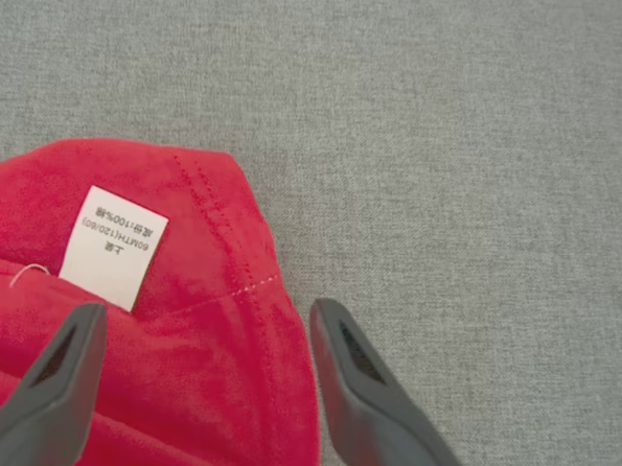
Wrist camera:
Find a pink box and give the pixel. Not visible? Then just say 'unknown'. unknown
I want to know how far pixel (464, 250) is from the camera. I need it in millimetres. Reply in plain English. Its depth is about 191 mm.
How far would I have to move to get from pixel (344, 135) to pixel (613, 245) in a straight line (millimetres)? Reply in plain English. That's roughly 107 mm.
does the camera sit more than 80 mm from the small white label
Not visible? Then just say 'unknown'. Yes
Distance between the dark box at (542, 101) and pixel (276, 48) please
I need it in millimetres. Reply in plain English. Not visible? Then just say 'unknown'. unknown
